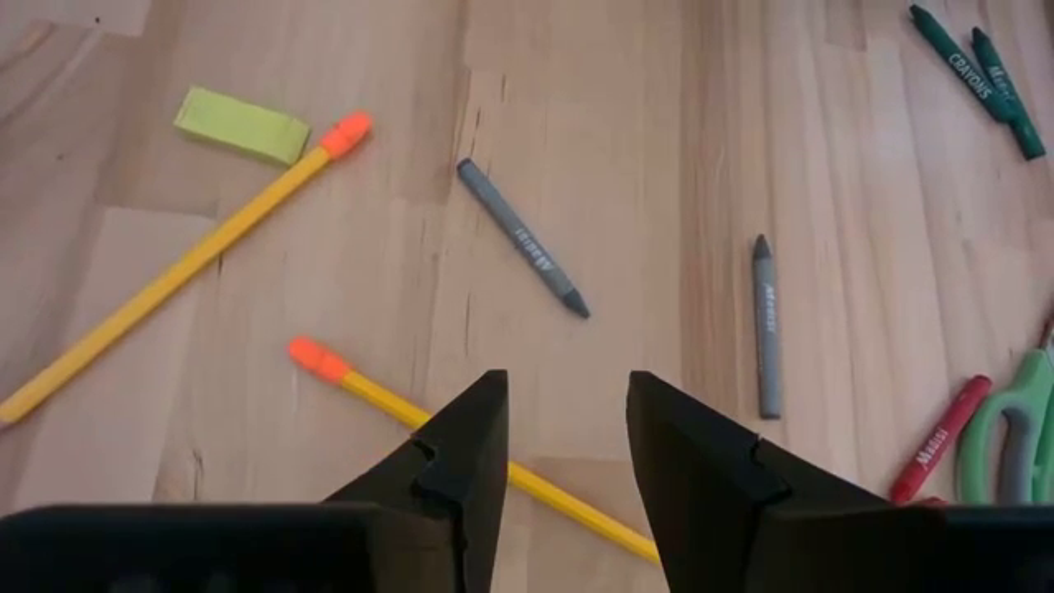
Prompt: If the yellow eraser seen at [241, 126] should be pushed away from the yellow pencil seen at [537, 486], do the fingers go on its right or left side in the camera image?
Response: right

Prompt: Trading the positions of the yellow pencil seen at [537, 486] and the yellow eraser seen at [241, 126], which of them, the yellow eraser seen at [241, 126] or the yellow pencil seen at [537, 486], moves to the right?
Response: the yellow eraser

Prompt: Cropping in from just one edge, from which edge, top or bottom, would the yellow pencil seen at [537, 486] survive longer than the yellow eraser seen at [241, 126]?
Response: top

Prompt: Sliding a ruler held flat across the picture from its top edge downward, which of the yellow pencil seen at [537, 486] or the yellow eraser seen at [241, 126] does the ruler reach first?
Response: the yellow eraser

